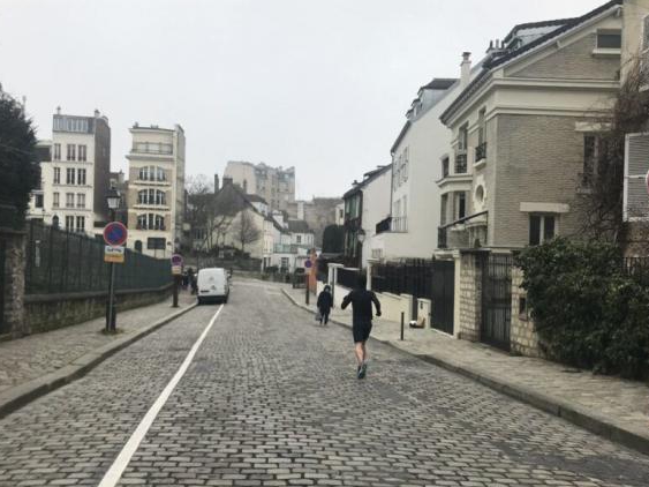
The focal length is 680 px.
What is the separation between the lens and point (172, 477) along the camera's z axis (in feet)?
17.8

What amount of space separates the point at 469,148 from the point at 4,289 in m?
21.2

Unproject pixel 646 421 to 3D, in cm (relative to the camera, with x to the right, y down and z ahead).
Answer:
(374, 207, 793)

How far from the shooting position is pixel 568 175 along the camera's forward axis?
25748mm

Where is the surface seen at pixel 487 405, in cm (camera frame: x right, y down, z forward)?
(230, 229, 966)

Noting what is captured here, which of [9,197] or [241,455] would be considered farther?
[9,197]

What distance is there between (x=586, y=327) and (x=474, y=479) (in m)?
7.55

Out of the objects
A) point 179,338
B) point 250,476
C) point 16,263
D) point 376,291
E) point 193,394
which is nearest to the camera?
point 250,476

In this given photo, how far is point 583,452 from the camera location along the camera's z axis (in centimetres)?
702

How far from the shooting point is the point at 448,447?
22.5 feet

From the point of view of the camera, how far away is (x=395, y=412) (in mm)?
8672

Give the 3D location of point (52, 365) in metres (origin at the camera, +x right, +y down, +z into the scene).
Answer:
(-4.61, 2.06, 11.55)

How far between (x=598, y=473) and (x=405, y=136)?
42.3 metres

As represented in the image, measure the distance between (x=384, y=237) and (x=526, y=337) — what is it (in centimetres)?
2913

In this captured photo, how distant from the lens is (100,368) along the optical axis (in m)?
12.5

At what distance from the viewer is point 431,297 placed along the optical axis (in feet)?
76.9

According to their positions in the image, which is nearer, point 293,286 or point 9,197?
point 9,197

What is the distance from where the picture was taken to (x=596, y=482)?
19.1 feet

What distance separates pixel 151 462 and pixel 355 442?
6.68ft

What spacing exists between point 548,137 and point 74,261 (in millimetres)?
17406

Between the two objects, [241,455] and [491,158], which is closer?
[241,455]

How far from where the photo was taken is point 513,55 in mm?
25797

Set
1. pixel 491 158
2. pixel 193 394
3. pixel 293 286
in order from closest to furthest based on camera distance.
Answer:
pixel 193 394 → pixel 491 158 → pixel 293 286
